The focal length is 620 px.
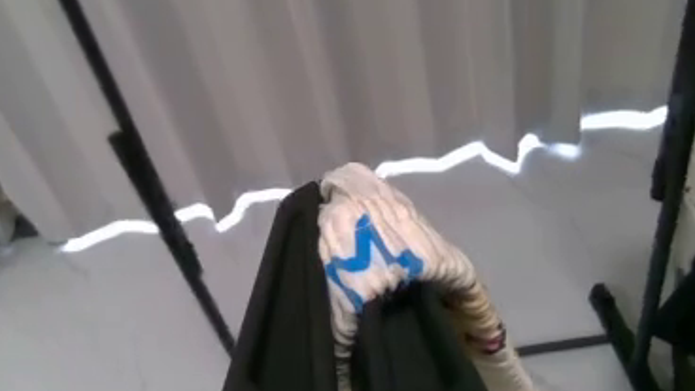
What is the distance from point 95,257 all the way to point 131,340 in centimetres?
33.8

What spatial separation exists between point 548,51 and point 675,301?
2.754ft

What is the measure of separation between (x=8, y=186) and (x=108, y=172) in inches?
10.97

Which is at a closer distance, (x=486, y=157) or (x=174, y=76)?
(x=174, y=76)

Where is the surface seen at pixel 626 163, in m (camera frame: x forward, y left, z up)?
(1.612, -0.686, 0.077)

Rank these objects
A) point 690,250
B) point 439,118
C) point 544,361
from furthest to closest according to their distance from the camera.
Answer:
point 439,118, point 544,361, point 690,250

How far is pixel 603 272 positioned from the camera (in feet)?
4.512

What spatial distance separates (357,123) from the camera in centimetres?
162.4

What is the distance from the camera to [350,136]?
1.637 m

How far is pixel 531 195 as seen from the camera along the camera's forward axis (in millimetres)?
1587

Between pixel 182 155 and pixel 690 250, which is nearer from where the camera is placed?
pixel 690 250

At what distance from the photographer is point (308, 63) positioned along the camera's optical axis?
59.14 inches

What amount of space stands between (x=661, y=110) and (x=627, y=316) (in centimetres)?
66.4

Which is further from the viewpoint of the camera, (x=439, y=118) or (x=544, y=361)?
(x=439, y=118)

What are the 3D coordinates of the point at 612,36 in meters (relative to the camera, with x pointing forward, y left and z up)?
(1.537, -0.620, 0.372)

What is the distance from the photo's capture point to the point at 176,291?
152.1 centimetres

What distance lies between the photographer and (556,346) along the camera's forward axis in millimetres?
1242

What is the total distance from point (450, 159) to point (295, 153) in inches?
16.62

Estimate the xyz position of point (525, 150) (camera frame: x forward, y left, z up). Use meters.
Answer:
(1.693, -0.467, 0.117)

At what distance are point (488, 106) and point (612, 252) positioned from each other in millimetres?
468

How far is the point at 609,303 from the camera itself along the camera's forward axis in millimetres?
1277

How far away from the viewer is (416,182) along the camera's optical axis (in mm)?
1688

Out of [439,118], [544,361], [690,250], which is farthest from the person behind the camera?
[439,118]
